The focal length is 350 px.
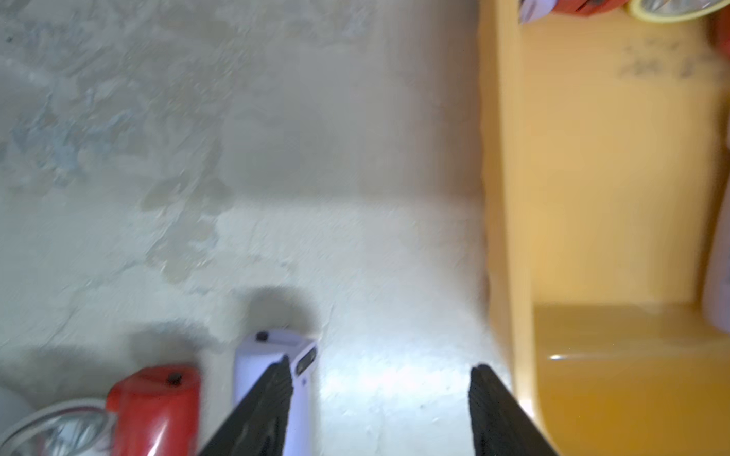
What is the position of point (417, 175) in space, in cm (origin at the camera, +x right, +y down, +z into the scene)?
(2.9, -2.8, 18.6)

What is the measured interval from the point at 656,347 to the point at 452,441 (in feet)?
0.416

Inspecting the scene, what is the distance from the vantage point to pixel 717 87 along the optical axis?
17.7 cm

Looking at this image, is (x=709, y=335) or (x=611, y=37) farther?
(x=709, y=335)

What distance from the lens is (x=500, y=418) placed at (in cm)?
7.6

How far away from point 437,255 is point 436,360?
0.180 ft

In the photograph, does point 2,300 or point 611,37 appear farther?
point 2,300

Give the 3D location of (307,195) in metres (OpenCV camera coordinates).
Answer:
(-0.031, -0.017, 0.188)

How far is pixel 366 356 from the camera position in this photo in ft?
0.651

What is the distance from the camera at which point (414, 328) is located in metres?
0.196

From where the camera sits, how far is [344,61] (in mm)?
180

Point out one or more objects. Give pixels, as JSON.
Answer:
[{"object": "lilac flashlight", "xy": [297, 423]}, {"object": "box wall", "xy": [503, 210]}]

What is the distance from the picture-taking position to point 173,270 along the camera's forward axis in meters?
0.194

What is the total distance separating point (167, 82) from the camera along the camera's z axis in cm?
18.2

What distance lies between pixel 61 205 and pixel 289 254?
0.120 metres

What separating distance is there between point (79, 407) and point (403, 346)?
0.557ft

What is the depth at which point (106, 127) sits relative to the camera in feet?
0.607
